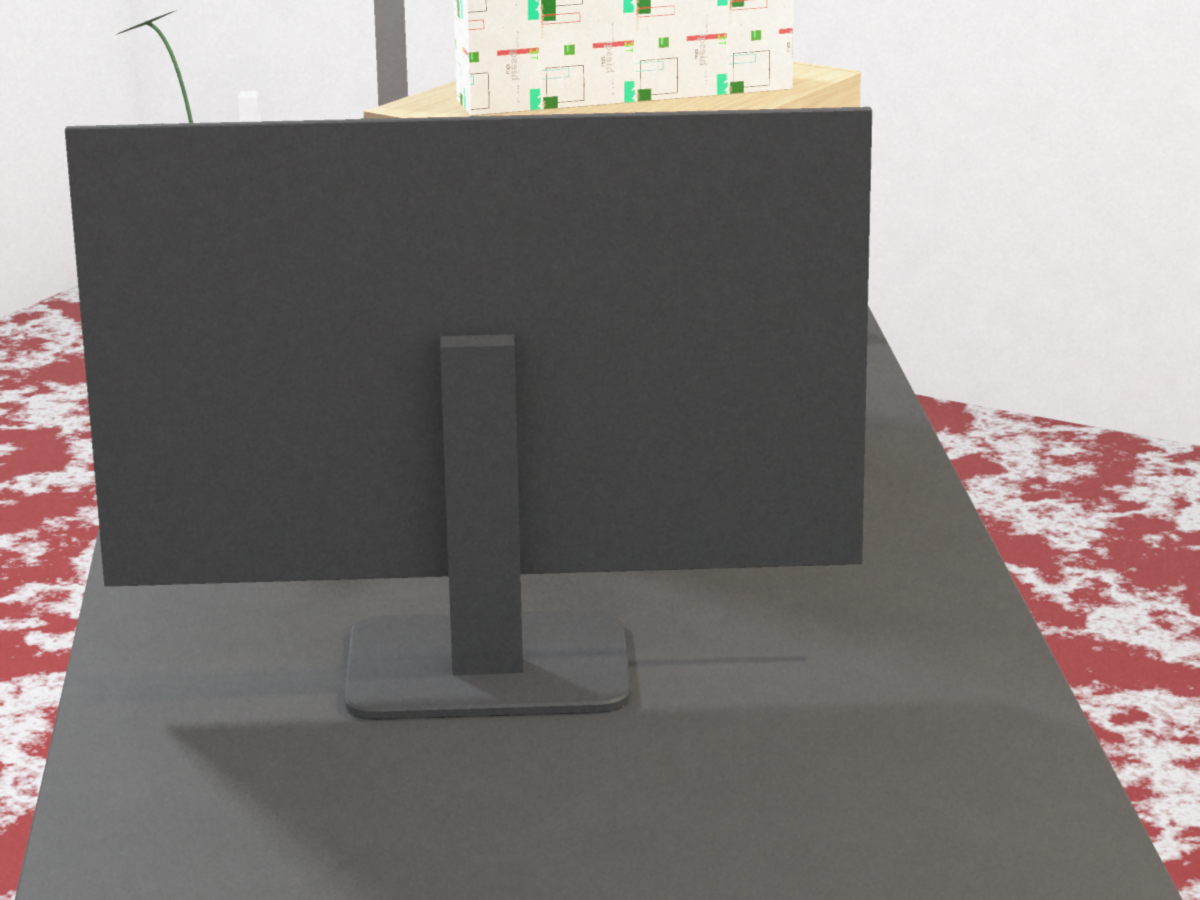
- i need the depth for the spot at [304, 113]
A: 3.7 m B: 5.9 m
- B
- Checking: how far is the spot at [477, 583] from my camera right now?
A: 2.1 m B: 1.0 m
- A
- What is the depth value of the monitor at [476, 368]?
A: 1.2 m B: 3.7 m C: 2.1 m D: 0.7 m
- C
